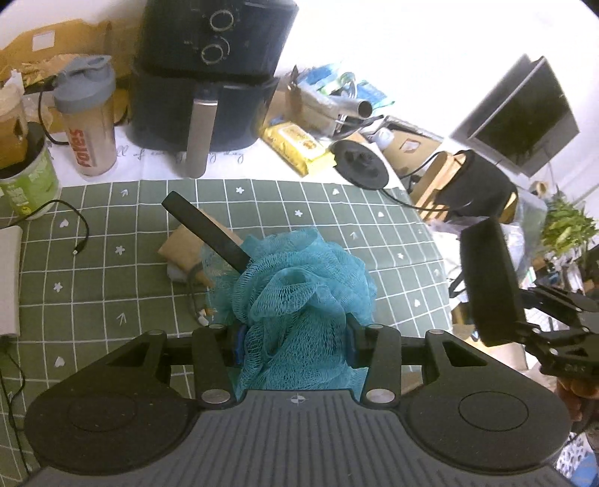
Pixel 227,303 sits 0.13 metres from the camera.
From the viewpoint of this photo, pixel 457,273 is 0.73 metres away.
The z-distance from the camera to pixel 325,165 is 0.54 metres.
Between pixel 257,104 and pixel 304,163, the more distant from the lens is pixel 304,163.
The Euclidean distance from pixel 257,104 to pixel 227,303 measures 0.39 metres.
